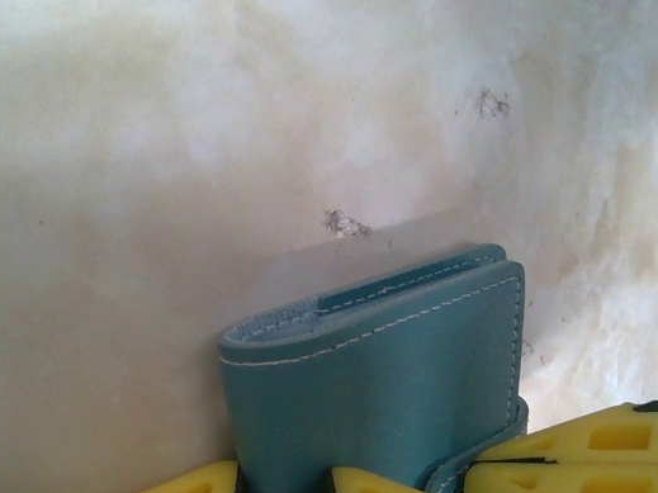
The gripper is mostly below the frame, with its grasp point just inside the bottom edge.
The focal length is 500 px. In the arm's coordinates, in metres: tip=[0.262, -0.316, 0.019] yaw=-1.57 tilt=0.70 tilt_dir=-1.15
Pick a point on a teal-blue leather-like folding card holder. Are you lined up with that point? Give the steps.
Teal-blue leather-like folding card holder: at (384, 374)
Spot straight below the gripper: (288, 490)
Error right in the picture ≈ 0.014 m
Error up in the picture ≈ 0.022 m
Picture right, in the arm's axes = (cos(yaw), sin(yaw)) = (cos(-1.57), sin(-1.57)) = (0.001, -1.000)
Picture up, in the arm's axes = (-sin(yaw), cos(yaw)) = (1.000, 0.001)
Move = error right * picture right + error up * picture up = 0.014 * (0.001, -1.000) + 0.022 * (1.000, 0.001) = (0.022, -0.014) m
New position = tip + move = (0.262, -0.316) + (0.022, -0.014) = (0.284, -0.330) m
Distance to move = sqrt(0.022^2 + (-0.014)^2) = 0.026 m
Lined up (within 0.02 m)? 0.026 >= 0.02, so no
